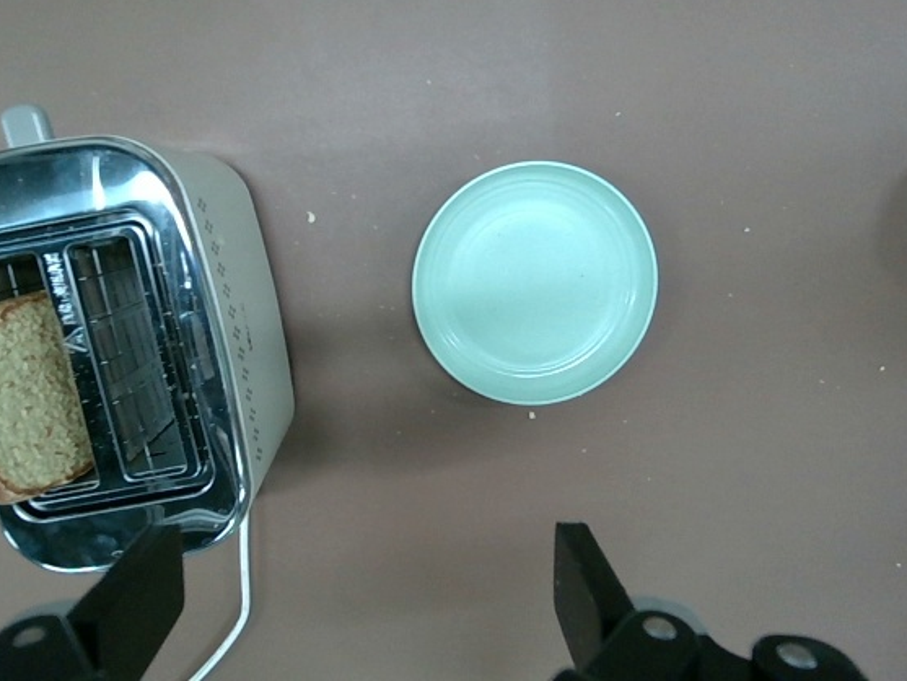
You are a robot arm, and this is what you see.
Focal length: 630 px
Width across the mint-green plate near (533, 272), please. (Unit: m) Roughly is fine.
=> 0.20 m
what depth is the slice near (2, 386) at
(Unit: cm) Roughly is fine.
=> 33 cm
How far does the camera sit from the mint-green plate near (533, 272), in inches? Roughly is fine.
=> 21 in
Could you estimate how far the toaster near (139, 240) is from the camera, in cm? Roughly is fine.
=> 34 cm
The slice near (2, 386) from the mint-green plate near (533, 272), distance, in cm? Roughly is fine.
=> 38 cm
